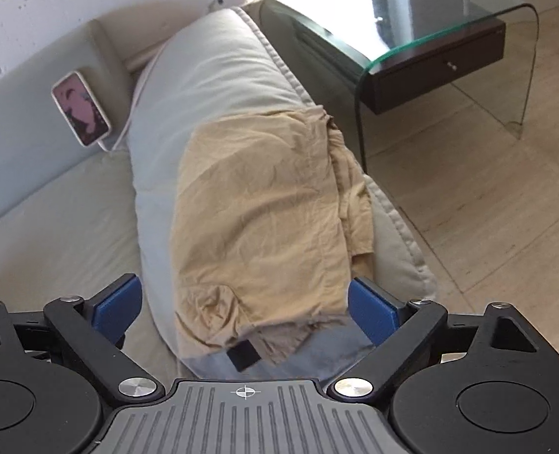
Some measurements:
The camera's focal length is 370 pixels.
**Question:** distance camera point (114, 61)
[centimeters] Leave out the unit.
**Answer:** 71.5

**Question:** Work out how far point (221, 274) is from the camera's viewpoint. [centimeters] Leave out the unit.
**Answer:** 34.9

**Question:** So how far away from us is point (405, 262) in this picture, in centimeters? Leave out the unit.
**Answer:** 34.7

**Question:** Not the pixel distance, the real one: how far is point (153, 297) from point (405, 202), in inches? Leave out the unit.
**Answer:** 26.3

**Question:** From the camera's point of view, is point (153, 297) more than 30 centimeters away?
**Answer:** Yes

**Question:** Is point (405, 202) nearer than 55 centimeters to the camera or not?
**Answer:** No

